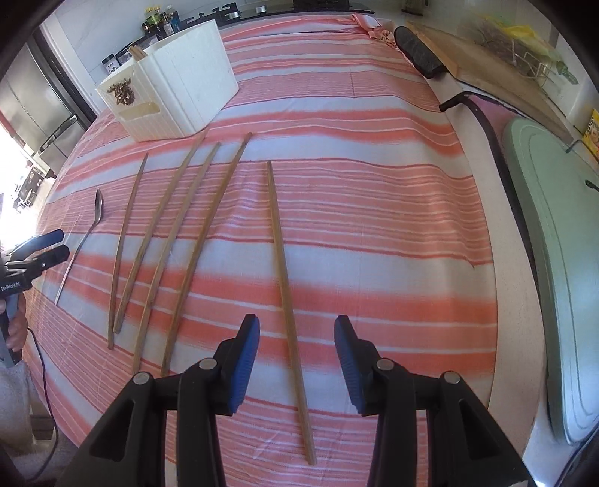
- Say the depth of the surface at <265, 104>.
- Roughly 228 mm.
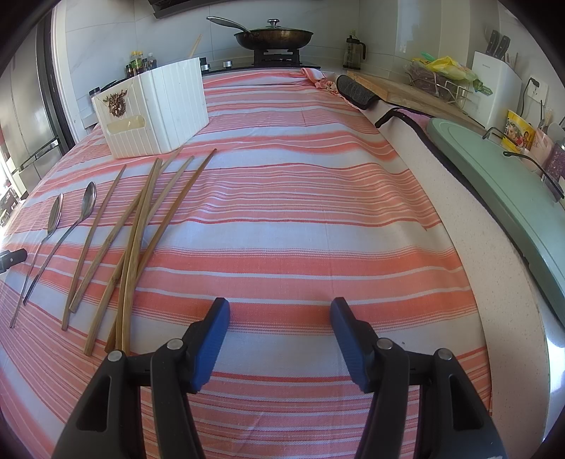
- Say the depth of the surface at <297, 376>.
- Roughly 95 mm.
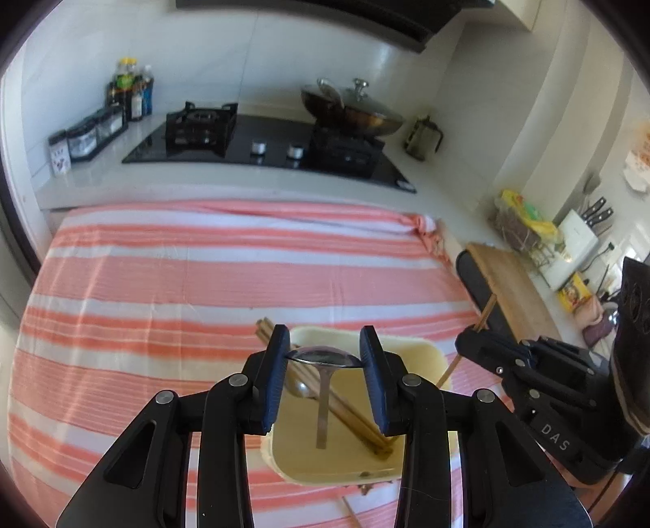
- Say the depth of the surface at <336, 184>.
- Roughly 530 mm.
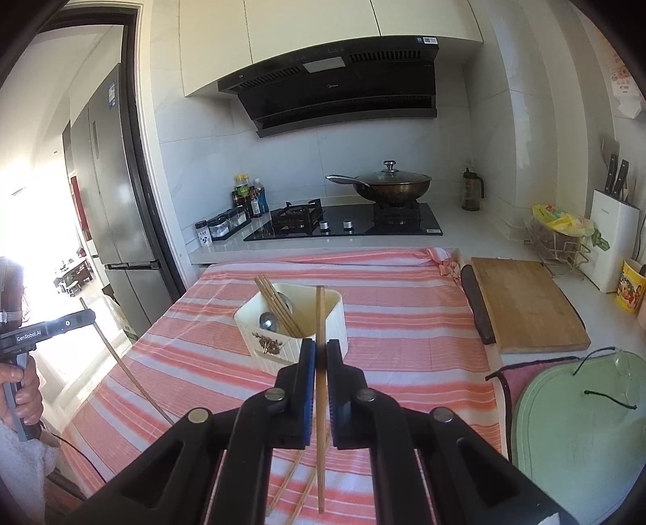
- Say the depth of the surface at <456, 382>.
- Roughly 331 mm.
